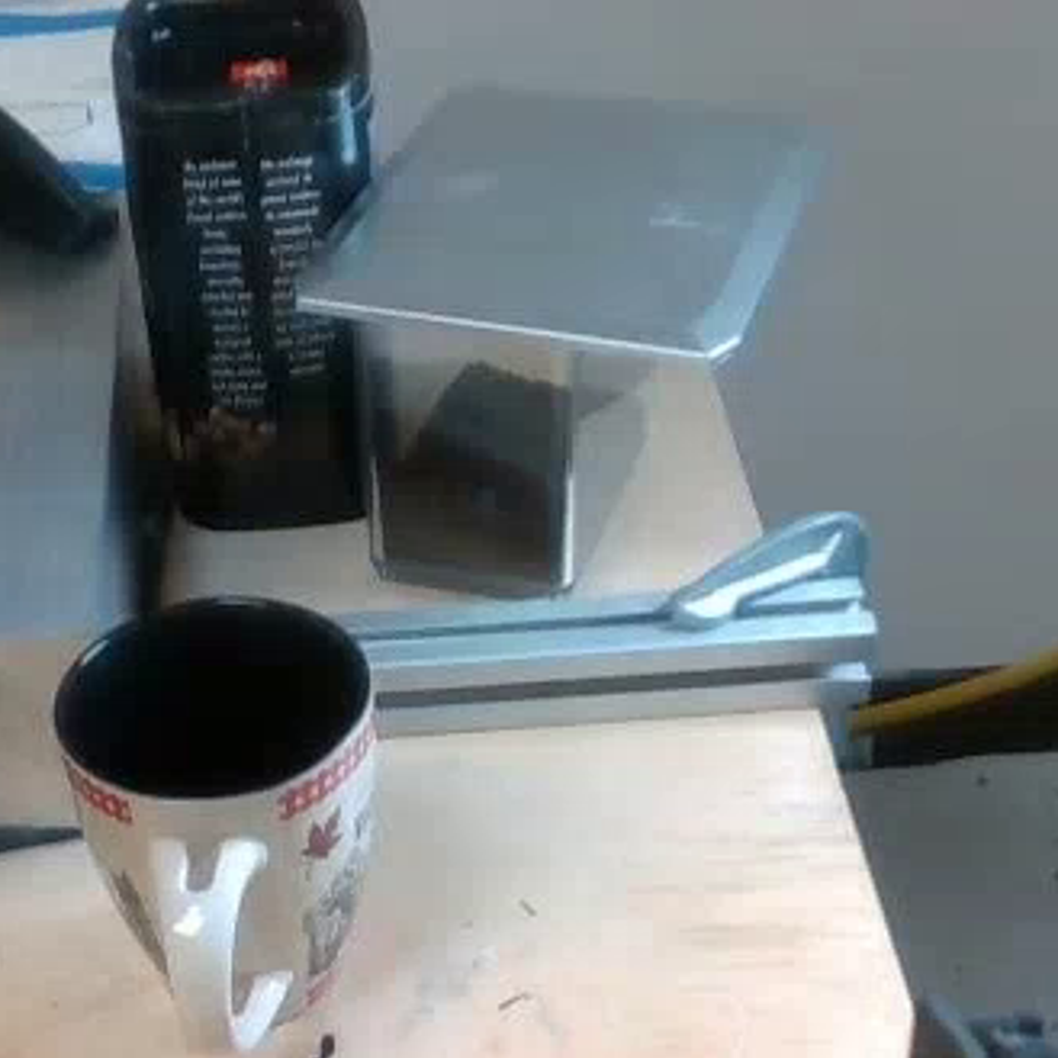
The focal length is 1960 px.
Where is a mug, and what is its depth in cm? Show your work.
Position in the image: (223, 802)
Edges: (85, 832), (371, 832)
Apparent size = 371 - 85 = 286 px
Actual size ≈ 7.5 cm
Distance = focal length · actual size / apparent size = 1960 · 7.5 / 286 = 51.4 cm
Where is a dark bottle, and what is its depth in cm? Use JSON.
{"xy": [242, 252], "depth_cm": 64.1}
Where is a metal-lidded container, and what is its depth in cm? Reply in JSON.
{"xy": [554, 307], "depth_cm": 59.9}
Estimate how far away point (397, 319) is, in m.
0.605
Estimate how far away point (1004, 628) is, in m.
1.576
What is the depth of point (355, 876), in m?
0.525
